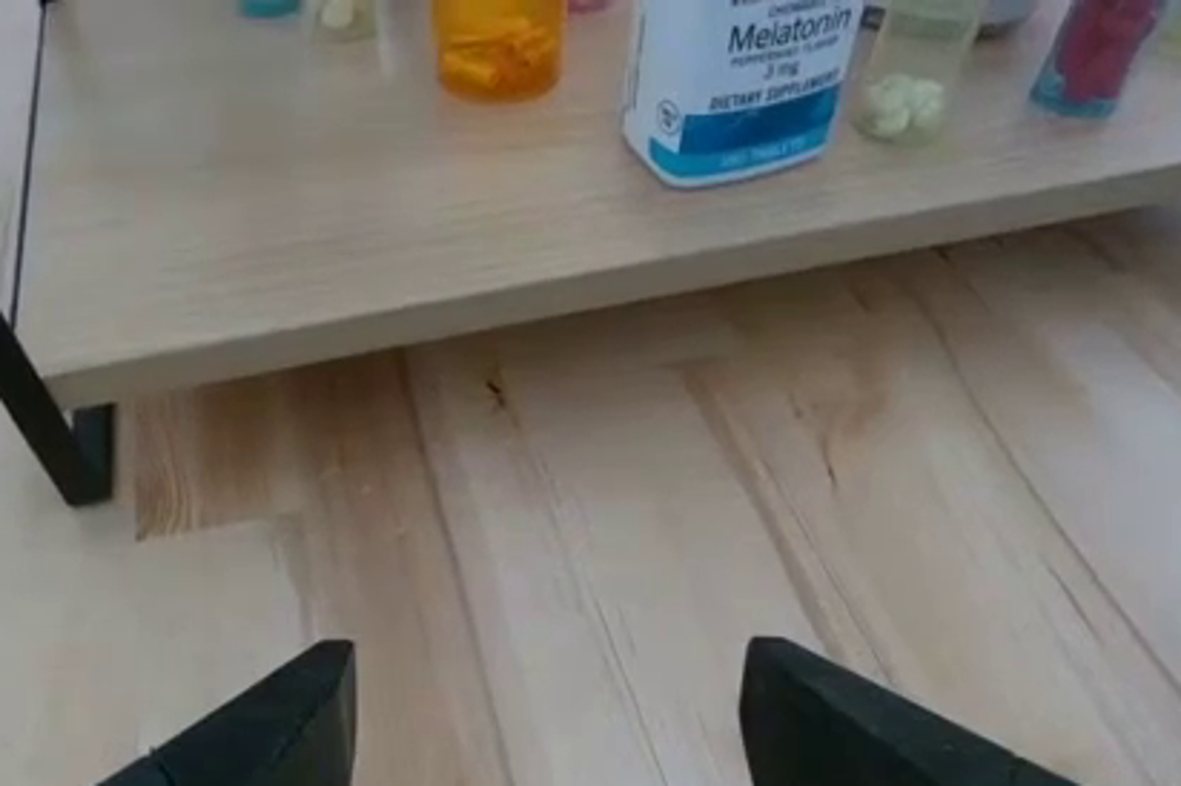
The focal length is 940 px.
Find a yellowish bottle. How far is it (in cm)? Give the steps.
Pixel: (517, 53)
Endpoints: (437, 50), (560, 50)
Size in the image = 560 − 437 = 123 px
True size ≈ 3.6 cm
Depth = focal length × true size / size in the image = 940 × 3.6 / 123 = 27.5 cm
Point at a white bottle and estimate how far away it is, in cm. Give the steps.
Pixel: (738, 61)
Endpoints: (626, 93), (838, 93)
Size in the image = 838 − 626 = 212 px
True size ≈ 5.3 cm
Depth = focal length × true size / size in the image = 940 × 5.3 / 212 = 23.5 cm
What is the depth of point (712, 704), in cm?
20.9
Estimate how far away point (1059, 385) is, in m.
0.26
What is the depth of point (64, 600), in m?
0.23
